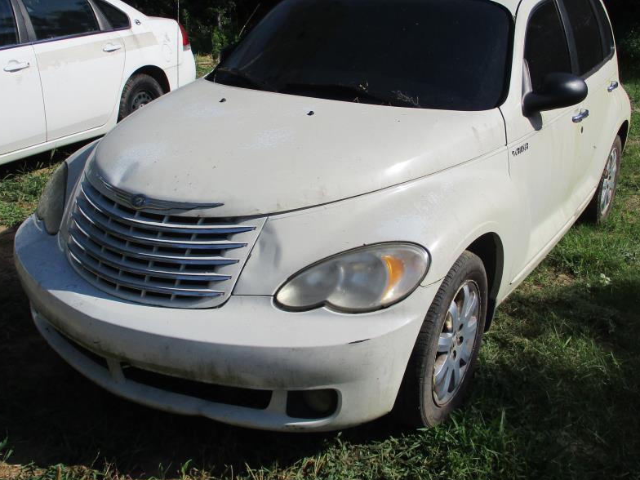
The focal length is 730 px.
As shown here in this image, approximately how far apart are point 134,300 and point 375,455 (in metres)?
1.06

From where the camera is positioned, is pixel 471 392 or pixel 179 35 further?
pixel 179 35

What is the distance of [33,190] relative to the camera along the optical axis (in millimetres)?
5331

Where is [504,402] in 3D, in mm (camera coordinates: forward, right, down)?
(3063, 772, 682)

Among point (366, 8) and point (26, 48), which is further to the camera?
point (26, 48)

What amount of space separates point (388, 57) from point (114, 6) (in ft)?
12.3

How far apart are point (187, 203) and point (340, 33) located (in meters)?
1.50

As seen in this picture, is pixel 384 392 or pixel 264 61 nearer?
pixel 384 392

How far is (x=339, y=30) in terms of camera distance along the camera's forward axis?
11.9 feet

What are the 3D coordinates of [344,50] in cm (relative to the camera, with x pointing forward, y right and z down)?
(349, 12, -91)

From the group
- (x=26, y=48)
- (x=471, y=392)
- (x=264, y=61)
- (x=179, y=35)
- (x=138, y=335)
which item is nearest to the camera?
(x=138, y=335)

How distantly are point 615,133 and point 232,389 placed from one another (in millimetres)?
3396

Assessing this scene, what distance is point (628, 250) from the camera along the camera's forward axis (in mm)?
4648

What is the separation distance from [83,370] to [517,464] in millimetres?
1632

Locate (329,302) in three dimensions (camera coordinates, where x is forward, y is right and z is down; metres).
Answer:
(2.39, 0.03, 0.20)

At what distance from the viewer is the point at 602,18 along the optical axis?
15.9 feet

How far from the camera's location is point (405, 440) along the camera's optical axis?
9.22 feet

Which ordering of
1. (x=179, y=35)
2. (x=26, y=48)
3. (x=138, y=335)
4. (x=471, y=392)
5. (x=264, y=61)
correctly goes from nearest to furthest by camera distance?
1. (x=138, y=335)
2. (x=471, y=392)
3. (x=264, y=61)
4. (x=26, y=48)
5. (x=179, y=35)

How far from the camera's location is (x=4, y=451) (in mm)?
2761

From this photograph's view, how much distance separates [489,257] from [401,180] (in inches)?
25.8

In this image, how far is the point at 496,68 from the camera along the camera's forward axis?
3.30 m

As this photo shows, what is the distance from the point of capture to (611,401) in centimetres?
313

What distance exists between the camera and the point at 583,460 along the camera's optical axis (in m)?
2.76
